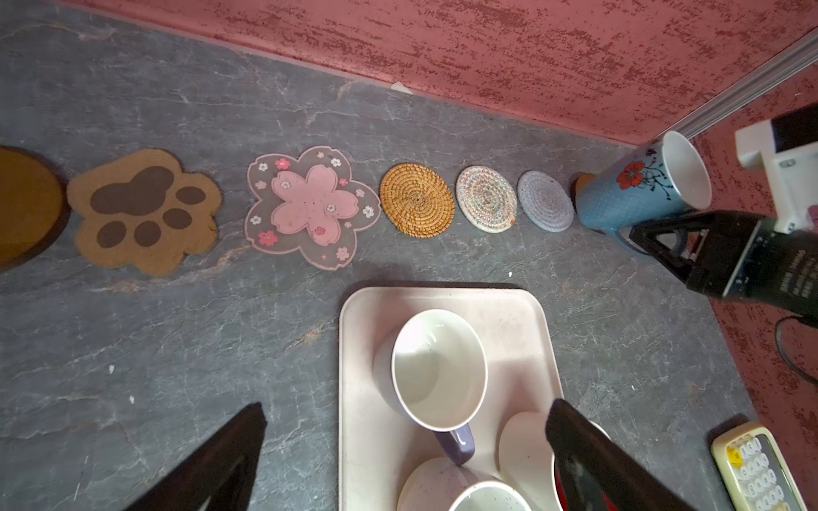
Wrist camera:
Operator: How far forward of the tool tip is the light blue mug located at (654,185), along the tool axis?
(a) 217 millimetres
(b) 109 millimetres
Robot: (a) 217 millimetres
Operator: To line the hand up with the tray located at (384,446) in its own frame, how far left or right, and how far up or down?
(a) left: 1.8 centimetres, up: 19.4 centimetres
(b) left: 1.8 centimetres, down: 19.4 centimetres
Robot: (b) left: 1.8 centimetres, down: 19.4 centimetres
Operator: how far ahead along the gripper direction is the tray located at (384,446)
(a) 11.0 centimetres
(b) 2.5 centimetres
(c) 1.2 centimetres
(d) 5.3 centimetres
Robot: (a) 11.0 centimetres
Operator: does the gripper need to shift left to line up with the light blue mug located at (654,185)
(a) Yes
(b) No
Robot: (b) No
